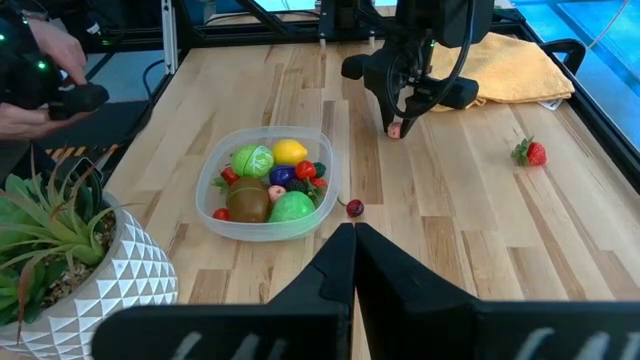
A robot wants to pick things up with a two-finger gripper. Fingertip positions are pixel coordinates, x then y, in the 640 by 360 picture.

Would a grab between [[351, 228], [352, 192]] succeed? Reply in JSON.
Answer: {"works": true}

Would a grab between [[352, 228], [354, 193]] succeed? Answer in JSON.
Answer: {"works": true}

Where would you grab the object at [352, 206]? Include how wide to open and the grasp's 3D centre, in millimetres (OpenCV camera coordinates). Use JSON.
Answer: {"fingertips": [[349, 227], [359, 193]], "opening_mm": 53, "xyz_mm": [35, 36, 408]}

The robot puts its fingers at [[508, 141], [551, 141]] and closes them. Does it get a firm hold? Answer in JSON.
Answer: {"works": false, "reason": "misses"}

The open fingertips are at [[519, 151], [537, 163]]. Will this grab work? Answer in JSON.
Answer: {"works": false, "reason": "too_narrow"}

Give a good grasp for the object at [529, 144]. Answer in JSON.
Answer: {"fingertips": [[505, 140], [553, 175]]}

